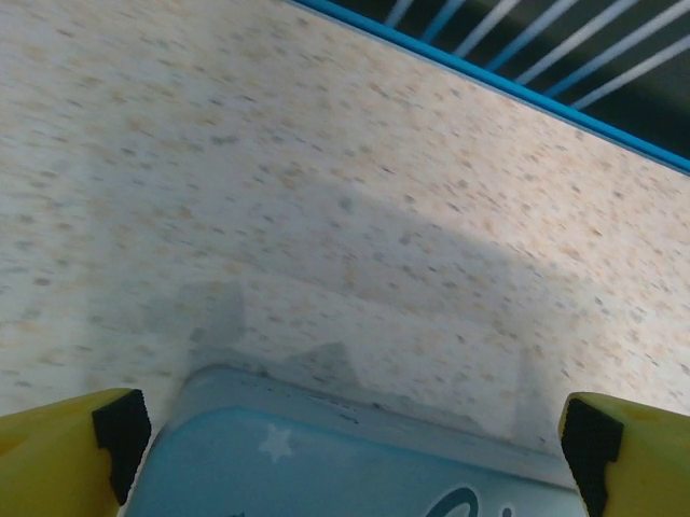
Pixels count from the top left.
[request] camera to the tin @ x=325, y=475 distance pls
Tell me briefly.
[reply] The estimated depth of the tin @ x=325, y=475 from the camera is 108 millimetres.
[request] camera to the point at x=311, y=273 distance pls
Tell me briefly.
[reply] The estimated depth of the point at x=311, y=273 from the camera is 153 millimetres.
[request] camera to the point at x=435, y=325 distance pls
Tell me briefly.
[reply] The estimated depth of the point at x=435, y=325 from the camera is 167 millimetres.
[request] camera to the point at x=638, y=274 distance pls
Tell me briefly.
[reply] The estimated depth of the point at x=638, y=274 from the camera is 206 millimetres.
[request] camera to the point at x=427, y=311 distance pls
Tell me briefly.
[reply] The estimated depth of the point at x=427, y=311 from the camera is 166 millimetres.
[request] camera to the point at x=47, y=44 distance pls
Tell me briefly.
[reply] The estimated depth of the point at x=47, y=44 from the camera is 134 millimetres.
